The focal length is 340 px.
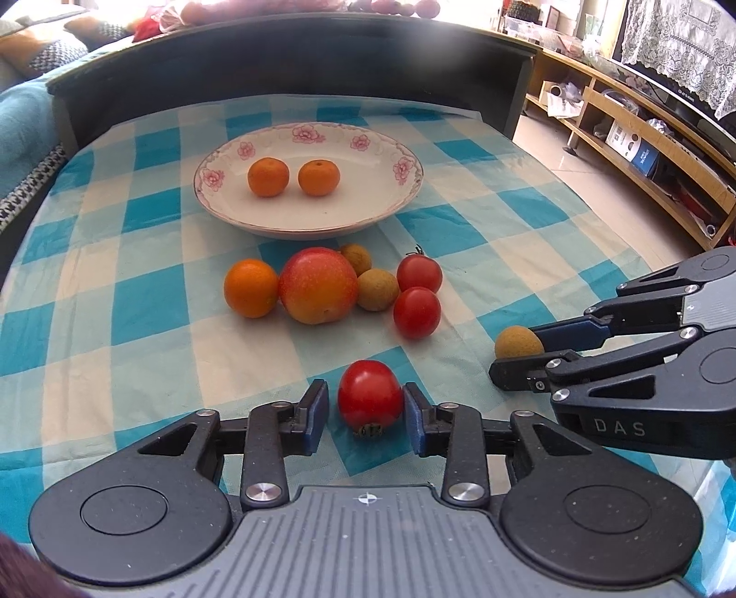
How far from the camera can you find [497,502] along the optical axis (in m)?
0.060

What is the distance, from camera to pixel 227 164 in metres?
0.268

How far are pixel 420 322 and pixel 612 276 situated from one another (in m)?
0.199

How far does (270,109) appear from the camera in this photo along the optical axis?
0.346 metres

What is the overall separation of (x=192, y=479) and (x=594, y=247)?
0.337m

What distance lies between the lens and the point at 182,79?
278mm

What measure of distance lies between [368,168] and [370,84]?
0.165 metres

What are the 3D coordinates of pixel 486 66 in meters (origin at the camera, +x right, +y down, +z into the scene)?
(0.170, -0.347, 0.377)

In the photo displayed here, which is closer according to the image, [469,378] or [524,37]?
[469,378]

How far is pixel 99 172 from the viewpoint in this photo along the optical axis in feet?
0.898

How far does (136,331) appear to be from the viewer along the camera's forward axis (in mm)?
178

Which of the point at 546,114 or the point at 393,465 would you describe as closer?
the point at 393,465

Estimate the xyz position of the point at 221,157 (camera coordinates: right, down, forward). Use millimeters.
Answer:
(-129, -136, 263)

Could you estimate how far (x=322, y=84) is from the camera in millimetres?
347

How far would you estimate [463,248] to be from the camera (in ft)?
0.832

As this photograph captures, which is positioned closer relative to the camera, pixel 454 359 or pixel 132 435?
pixel 132 435

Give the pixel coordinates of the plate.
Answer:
[405, 193]

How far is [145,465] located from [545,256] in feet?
0.944

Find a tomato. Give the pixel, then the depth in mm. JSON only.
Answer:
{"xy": [370, 393], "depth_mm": 139}
